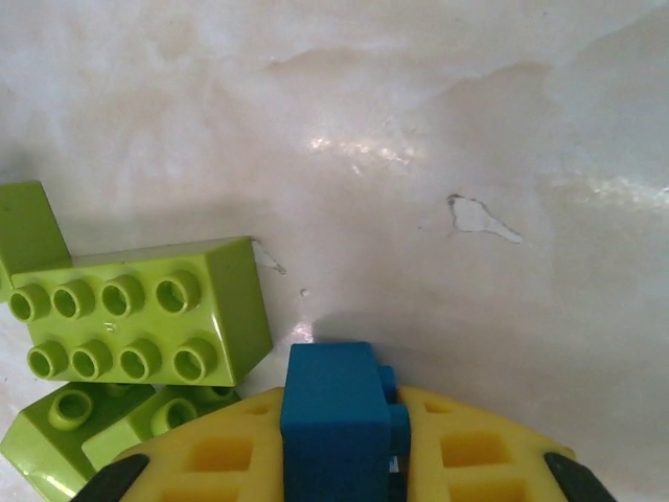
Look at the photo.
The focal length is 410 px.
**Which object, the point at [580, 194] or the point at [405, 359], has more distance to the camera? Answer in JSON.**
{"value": "point at [405, 359]"}

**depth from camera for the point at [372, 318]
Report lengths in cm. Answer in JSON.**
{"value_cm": 9.9}

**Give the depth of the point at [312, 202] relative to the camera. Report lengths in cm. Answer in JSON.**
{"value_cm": 9.7}

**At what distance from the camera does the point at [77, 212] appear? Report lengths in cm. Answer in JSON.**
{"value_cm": 12.1}

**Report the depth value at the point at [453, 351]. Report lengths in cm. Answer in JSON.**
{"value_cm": 9.4}

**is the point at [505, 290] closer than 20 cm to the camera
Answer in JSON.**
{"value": true}

